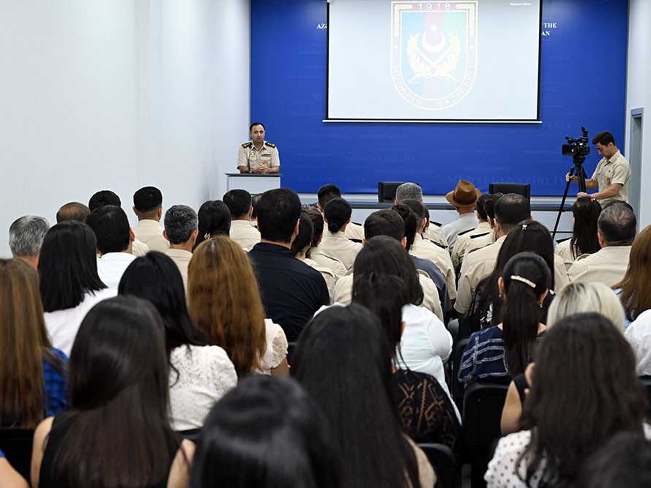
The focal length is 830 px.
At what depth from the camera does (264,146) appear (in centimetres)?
1045

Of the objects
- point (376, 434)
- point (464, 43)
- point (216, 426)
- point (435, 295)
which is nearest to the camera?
point (216, 426)

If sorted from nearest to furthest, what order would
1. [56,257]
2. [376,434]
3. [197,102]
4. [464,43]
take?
[376,434] → [56,257] → [197,102] → [464,43]

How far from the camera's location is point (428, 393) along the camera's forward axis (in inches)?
86.9

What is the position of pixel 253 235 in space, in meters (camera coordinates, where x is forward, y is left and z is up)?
(5.26, 0.46, 0.05)

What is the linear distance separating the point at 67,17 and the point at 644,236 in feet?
14.9

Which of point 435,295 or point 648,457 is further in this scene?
point 435,295

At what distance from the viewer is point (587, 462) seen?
4.24 ft

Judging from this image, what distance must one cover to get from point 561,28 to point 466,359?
33.1ft

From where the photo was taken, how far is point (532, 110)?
11.7m

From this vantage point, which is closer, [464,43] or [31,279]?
[31,279]

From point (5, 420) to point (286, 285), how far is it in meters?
1.63

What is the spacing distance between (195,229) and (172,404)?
2.17 m

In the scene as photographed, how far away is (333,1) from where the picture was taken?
1175 cm

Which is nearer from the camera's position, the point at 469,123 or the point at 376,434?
the point at 376,434

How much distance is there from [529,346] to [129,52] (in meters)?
5.88

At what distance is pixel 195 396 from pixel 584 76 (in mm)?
10801

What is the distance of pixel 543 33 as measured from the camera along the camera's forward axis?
1176 cm

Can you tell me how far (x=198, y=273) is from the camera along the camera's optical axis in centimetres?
267

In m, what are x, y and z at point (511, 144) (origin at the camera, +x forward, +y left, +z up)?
(11.82, -2.64, 1.41)

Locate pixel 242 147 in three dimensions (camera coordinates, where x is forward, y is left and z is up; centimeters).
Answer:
(1040, 104, 121)

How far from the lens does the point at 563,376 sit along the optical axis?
1.60m

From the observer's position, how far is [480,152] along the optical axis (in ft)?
38.9
